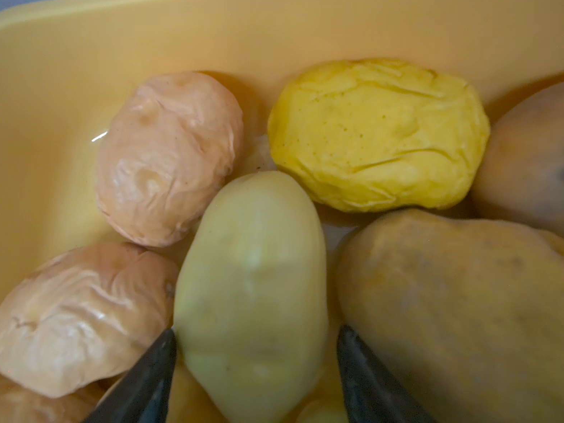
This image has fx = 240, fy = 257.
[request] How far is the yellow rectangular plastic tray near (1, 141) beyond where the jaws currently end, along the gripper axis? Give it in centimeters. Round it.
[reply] Estimated 6 centimeters.
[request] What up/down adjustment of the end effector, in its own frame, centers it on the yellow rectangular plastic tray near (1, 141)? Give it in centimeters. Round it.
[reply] The gripper should go 6 centimeters up.
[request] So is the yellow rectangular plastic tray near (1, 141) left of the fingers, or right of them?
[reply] Left!
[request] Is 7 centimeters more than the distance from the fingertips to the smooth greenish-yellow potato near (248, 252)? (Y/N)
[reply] Y.
